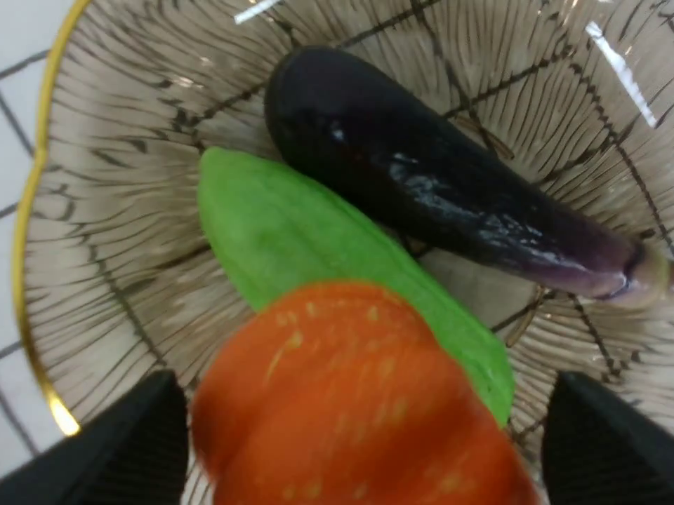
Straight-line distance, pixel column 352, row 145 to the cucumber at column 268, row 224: 0.032 m.
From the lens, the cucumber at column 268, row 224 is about 0.177 m away.
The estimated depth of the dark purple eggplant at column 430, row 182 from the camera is 0.179 m.
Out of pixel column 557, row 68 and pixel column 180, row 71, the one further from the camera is pixel column 557, row 68.
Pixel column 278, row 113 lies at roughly 0.185 m from the camera.
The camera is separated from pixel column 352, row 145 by 0.179 m.
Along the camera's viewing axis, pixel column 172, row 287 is 0.205 m out.
